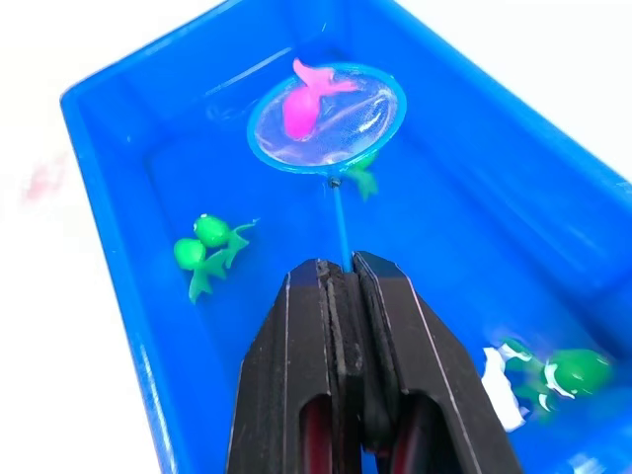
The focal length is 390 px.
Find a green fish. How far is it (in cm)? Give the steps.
Pixel: (213, 232)
Edge pixels: (204, 214), (245, 246)
Apparent size = √((245 − 204)² + (246 − 214)²) = 52 px
Physical size ≈ 3.1 cm
Distance from the camera = focal length × physical size ÷ apparent size = 390 × 3.1 ÷ 52 = 23.2 cm
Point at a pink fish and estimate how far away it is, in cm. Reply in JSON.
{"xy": [301, 106], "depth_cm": 18.3}
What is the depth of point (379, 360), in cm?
6.2
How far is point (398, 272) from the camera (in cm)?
7.6
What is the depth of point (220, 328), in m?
0.212
